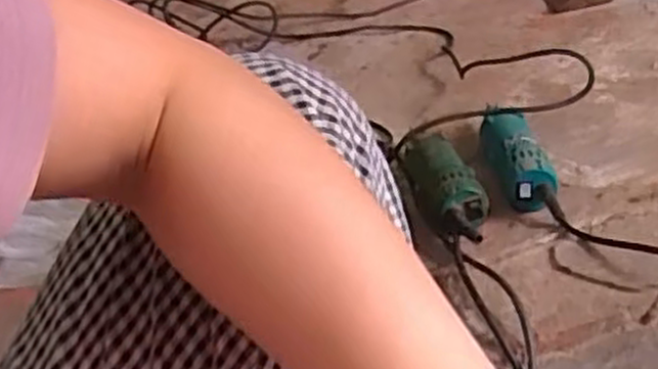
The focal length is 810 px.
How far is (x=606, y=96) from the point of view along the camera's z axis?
0.987 meters

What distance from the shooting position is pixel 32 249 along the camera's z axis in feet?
3.129

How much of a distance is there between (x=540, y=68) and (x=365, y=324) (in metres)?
0.856

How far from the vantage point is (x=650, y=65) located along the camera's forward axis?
1.038 metres

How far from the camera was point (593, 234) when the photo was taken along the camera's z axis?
70.6cm

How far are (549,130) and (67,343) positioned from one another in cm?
68.8

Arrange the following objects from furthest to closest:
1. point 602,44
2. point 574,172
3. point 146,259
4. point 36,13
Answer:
point 602,44, point 574,172, point 146,259, point 36,13

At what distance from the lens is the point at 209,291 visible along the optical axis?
1.050 feet

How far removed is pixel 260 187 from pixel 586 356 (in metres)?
0.452

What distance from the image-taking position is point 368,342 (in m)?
0.268

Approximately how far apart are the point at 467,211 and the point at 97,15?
53.4 cm

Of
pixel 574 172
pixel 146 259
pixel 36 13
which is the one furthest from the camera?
pixel 574 172

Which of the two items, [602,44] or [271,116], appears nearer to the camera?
[271,116]

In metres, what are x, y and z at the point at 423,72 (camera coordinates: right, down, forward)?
(0.136, -0.162, 1.151)

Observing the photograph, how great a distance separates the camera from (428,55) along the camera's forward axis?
1242mm

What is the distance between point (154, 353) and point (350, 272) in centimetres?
11.9

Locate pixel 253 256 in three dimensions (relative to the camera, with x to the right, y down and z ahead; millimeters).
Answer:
(-25, 24, 288)

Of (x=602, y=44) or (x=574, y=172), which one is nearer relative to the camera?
(x=574, y=172)

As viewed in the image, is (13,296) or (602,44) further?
(602,44)

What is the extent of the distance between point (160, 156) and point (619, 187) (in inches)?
24.03

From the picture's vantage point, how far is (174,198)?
30.2 cm

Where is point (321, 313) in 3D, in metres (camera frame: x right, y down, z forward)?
(-0.002, 0.042, 0.274)

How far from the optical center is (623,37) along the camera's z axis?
3.790ft
